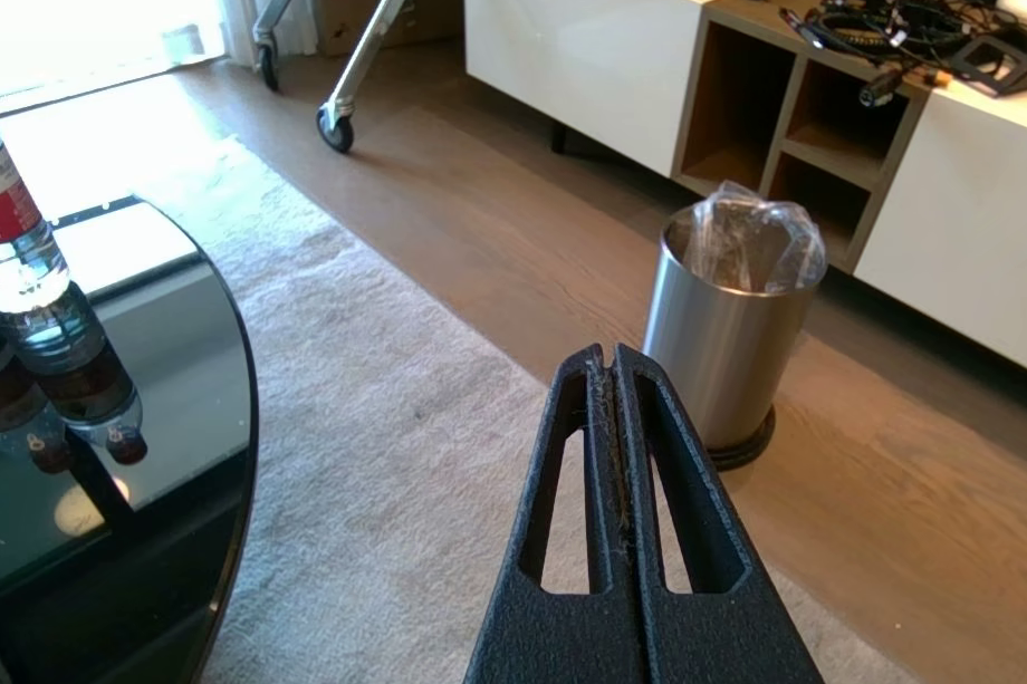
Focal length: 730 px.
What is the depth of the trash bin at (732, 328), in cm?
89.9
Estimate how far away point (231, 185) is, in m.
1.468
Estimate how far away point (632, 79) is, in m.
1.306
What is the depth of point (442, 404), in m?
1.092
